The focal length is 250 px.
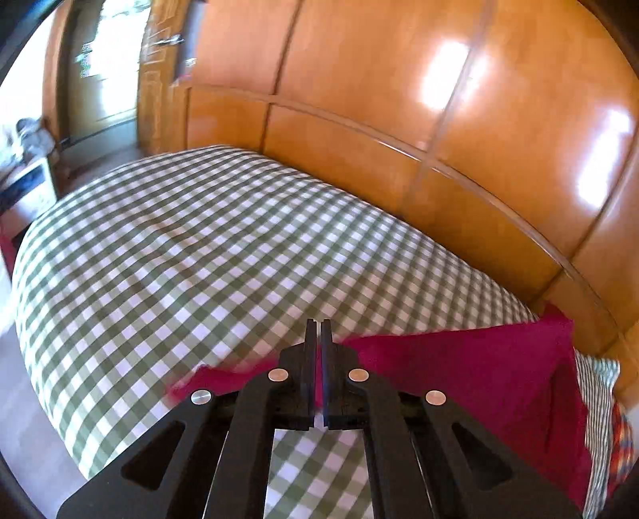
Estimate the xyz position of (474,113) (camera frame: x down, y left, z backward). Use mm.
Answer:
(-271, -280, -311)

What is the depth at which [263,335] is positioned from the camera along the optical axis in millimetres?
214

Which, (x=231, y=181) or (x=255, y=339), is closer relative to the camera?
(x=255, y=339)

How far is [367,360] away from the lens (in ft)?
0.726

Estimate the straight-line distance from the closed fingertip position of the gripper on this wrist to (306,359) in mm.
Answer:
40

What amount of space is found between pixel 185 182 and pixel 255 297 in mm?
255

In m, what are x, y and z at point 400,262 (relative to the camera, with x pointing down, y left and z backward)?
(-0.004, -0.120, -0.345)

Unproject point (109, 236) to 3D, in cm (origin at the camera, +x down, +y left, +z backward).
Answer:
(-3.7, 26.7, -23.1)

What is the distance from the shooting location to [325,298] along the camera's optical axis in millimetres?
266

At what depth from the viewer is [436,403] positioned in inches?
2.40

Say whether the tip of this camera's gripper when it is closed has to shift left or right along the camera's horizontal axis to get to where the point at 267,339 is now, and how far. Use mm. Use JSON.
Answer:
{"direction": "left", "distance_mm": 45}

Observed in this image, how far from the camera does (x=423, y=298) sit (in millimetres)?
309

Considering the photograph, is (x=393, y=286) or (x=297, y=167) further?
(x=297, y=167)

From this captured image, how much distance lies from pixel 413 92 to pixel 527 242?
375 millimetres

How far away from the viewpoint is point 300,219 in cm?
34.9

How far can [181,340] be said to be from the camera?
0.186 m

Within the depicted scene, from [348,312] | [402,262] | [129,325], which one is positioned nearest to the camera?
[129,325]

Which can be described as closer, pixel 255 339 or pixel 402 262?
pixel 255 339

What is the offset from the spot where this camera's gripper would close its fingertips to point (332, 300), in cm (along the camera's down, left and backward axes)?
(0.4, -1.7, -13.6)

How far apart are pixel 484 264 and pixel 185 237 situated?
1.815 feet

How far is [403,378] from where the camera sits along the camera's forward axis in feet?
0.701

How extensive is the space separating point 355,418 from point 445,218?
476 mm

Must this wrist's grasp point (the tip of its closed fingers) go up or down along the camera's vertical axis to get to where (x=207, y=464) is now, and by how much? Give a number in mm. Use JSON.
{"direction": "down", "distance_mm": 20}

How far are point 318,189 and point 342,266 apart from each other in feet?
0.585

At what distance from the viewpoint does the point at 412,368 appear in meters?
0.225

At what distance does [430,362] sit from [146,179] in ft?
1.630

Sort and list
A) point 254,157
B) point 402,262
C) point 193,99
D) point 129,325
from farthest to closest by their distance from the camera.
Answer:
point 193,99 > point 254,157 > point 402,262 > point 129,325
